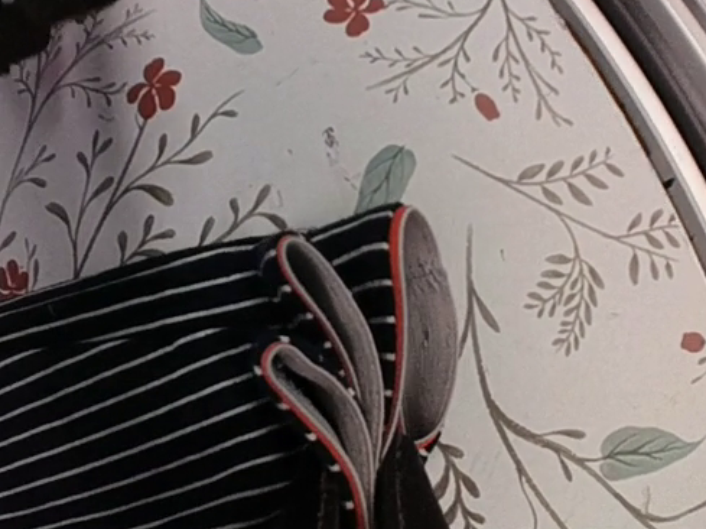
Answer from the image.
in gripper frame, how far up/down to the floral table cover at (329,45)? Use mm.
71 millimeters up
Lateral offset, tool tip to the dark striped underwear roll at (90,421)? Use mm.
70 millimeters to the left
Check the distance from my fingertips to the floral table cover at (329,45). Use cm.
10.6 centimeters
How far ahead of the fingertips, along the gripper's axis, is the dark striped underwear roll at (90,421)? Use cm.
0.9 centimeters
